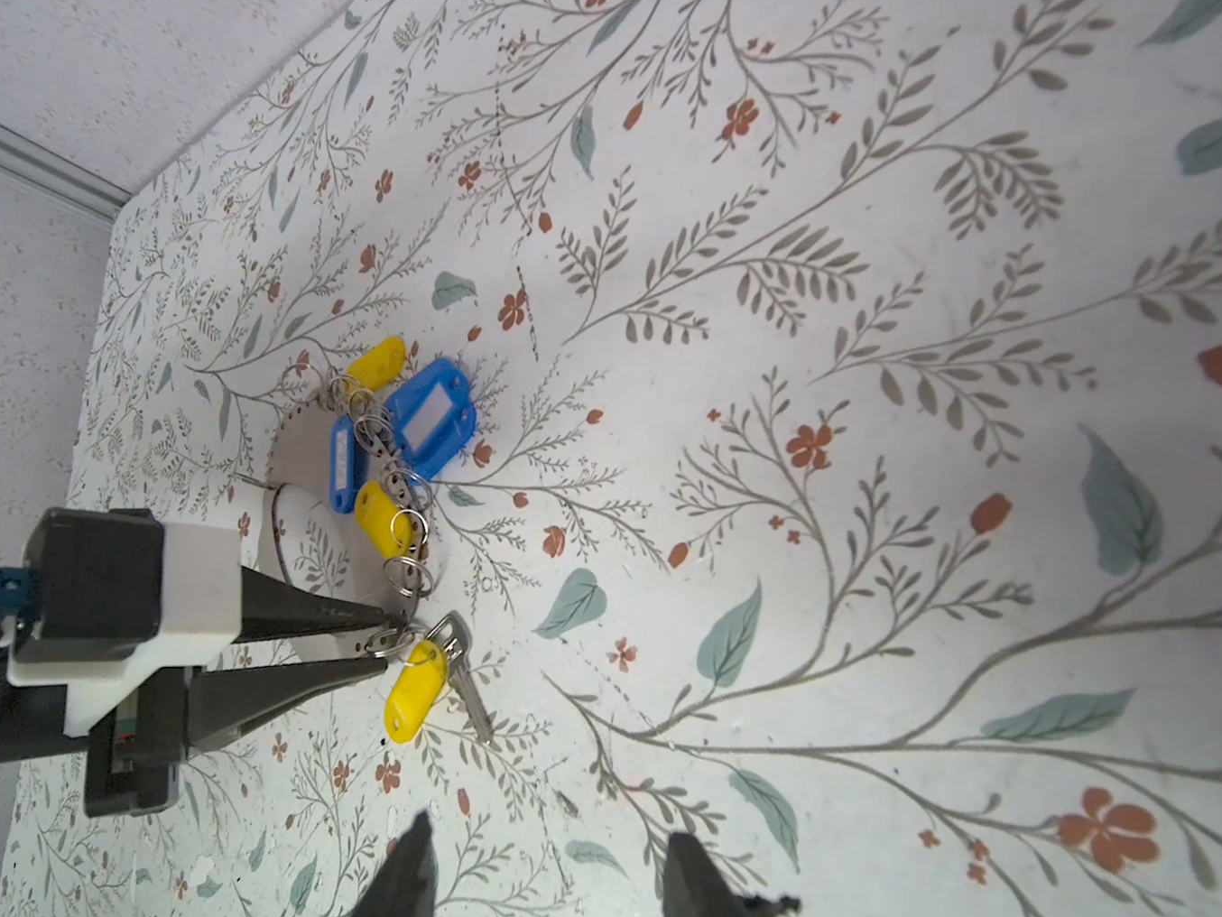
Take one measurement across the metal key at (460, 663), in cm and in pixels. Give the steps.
Real size: about 5.1 cm
Edges: (441, 619), (492, 734)
Size in the image = sqrt((492 - 441)^2 + (734 - 619)^2) = 126 px
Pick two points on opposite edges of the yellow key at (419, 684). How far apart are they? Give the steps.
Real size: about 4.6 cm
Edges: (391, 738), (439, 646)
Size in the image = sqrt((439 - 391)^2 + (738 - 646)^2) = 104 px
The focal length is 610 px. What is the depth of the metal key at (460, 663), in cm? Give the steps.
Distance = focal length * real size / size in the image = 610 * 5.1 / 126 = 24.7 cm
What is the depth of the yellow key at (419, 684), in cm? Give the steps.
Distance = focal length * real size / size in the image = 610 * 4.6 / 104 = 27.0 cm
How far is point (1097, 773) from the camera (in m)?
0.134
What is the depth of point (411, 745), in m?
0.266
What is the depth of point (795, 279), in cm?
19.0
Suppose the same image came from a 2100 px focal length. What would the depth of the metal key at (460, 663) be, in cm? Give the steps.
Distance = focal length * real size / size in the image = 2100 * 5.1 / 126 = 85.0 cm
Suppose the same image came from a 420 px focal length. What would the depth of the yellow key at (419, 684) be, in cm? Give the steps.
Distance = focal length * real size / size in the image = 420 * 4.6 / 104 = 18.6 cm
